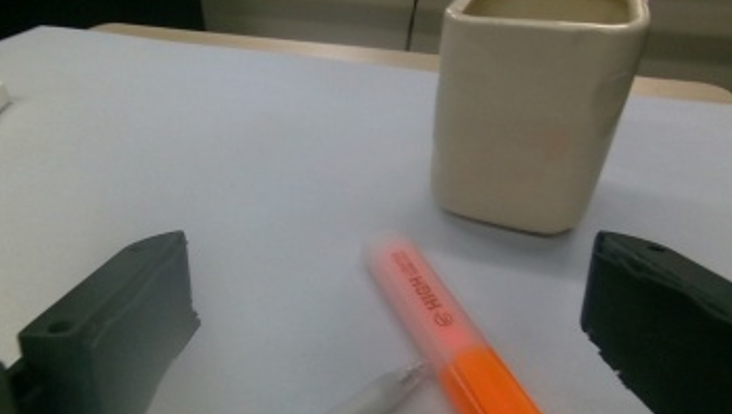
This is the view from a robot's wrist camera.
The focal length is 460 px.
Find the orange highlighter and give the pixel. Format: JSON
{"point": [461, 360]}
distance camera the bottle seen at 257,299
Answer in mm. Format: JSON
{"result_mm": null}
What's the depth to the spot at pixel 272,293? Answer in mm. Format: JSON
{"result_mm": 216}
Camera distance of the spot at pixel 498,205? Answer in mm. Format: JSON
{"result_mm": 233}
